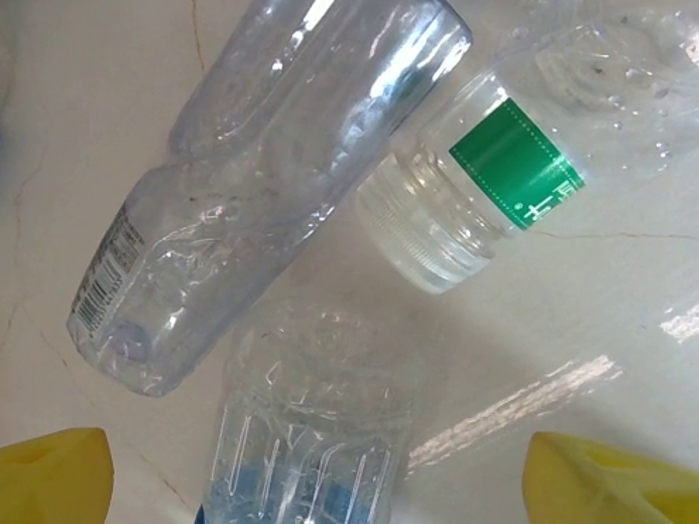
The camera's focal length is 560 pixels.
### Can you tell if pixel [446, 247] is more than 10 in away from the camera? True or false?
False.

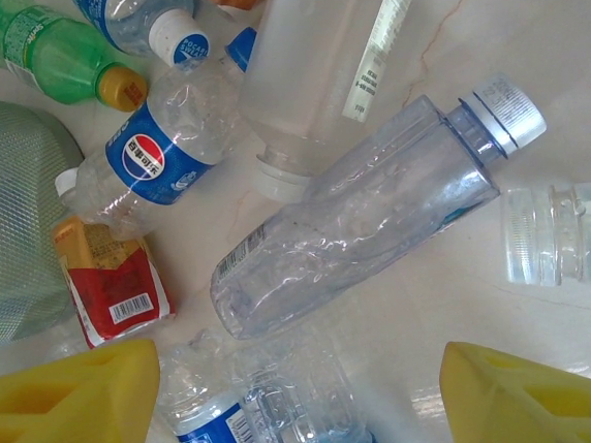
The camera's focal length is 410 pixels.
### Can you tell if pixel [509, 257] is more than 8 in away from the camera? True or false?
False.

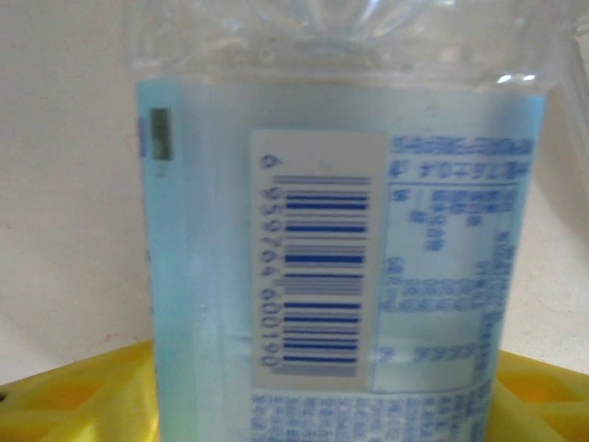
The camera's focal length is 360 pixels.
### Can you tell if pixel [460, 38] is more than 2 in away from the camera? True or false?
True.

